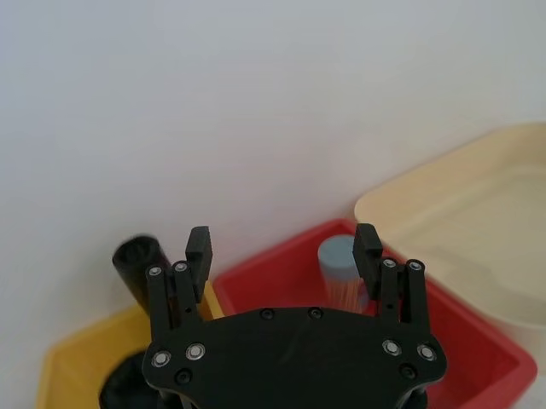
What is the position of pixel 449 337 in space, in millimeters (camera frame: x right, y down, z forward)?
(159, 119, 299)

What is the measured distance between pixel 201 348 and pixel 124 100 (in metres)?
0.25

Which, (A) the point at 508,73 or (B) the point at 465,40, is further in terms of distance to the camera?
(A) the point at 508,73

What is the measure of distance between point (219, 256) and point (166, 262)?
92mm

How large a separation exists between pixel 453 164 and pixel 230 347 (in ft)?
1.62

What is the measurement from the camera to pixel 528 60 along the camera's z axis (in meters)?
0.49

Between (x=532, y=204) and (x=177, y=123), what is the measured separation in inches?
20.34

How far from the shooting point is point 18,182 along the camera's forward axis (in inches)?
10.62

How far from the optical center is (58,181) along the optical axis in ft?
0.93

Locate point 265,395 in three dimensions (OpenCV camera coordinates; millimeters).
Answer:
(-2, 51, 90)

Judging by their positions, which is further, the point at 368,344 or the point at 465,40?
the point at 465,40

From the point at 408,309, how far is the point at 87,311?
0.33 metres

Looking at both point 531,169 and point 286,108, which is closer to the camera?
point 286,108

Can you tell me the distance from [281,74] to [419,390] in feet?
1.03

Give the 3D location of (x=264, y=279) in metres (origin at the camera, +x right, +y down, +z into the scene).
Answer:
(-0.010, 0.089, 0.408)

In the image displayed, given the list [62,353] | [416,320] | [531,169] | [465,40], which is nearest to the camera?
[416,320]

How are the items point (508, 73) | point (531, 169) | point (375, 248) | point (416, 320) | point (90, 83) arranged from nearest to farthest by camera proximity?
1. point (416, 320)
2. point (375, 248)
3. point (90, 83)
4. point (508, 73)
5. point (531, 169)

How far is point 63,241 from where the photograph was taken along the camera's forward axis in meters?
0.30

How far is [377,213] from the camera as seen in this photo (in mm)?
457

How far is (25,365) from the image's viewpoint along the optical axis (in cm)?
34.1

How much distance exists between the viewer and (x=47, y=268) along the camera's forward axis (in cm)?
30.6

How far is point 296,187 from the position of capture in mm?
404

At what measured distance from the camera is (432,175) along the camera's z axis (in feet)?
1.59
